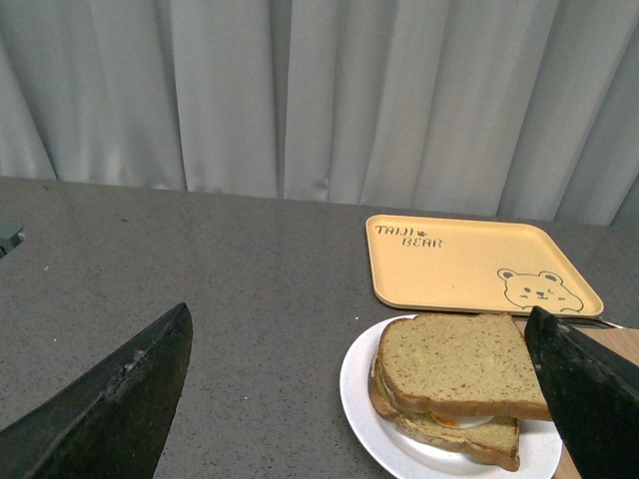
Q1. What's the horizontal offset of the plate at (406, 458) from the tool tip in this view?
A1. 2.4 inches right.

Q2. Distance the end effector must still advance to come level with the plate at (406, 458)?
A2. 4.5 inches.

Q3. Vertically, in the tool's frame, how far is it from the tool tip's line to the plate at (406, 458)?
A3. 9.7 inches down.

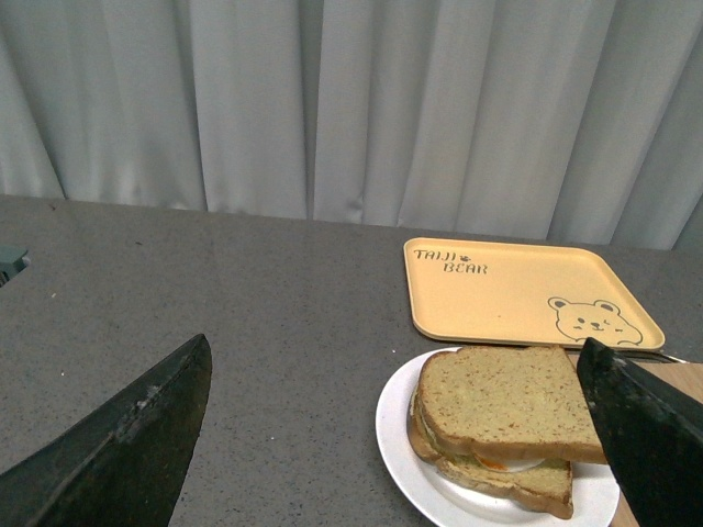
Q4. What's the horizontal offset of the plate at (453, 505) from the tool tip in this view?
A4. 2.6 inches right.

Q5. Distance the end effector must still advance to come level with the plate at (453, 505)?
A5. 4.5 inches.

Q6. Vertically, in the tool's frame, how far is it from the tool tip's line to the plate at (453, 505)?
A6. 9.8 inches down.

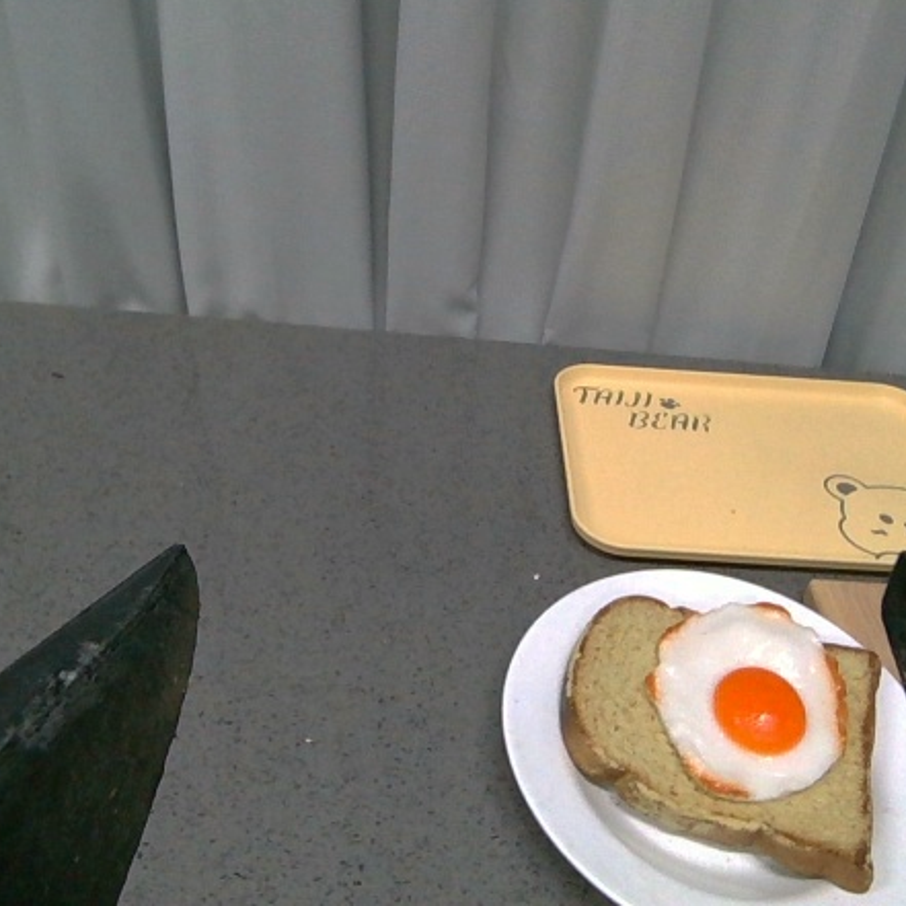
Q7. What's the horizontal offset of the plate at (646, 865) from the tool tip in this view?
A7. 2.6 inches right.

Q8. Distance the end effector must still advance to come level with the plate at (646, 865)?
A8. 4.7 inches.

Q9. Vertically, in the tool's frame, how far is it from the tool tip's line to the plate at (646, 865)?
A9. 10.0 inches down.

